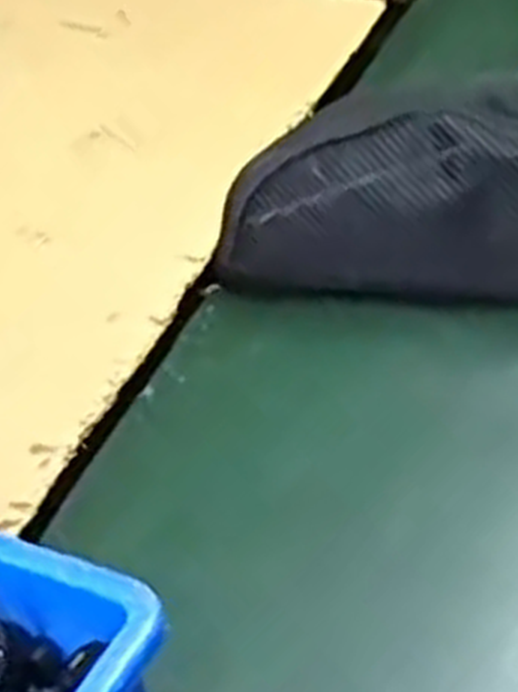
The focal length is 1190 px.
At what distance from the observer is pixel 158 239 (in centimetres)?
66.5

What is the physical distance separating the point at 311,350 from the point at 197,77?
0.794ft

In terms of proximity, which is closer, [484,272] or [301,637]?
[301,637]

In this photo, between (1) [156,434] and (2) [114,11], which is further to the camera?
(2) [114,11]

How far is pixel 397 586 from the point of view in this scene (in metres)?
0.49

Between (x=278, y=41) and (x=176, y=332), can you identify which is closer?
(x=176, y=332)

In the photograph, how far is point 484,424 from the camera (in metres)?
0.56

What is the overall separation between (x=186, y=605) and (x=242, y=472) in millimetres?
85

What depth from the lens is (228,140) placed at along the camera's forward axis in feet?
2.39

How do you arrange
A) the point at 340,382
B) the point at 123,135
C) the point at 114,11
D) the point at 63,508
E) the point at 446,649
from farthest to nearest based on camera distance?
the point at 114,11, the point at 123,135, the point at 340,382, the point at 63,508, the point at 446,649

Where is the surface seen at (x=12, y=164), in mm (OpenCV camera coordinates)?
(-147, -108, 742)

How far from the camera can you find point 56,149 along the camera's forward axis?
744mm

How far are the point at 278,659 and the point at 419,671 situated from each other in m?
0.06

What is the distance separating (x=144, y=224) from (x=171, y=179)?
43 mm

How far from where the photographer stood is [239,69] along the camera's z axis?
0.78 meters

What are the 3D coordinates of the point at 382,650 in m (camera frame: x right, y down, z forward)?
(0.050, 0.124, 0.472)

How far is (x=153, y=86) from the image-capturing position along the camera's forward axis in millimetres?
783

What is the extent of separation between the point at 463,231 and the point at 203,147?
0.627 feet

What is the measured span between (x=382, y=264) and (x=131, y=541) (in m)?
0.20

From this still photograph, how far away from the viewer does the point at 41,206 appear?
704 millimetres

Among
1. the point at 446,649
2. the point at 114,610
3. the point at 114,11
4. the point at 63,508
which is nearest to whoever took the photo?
the point at 114,610

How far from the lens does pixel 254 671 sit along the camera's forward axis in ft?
1.55

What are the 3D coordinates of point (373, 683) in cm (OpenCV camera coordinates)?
(4.5, 13.5, 46.4)
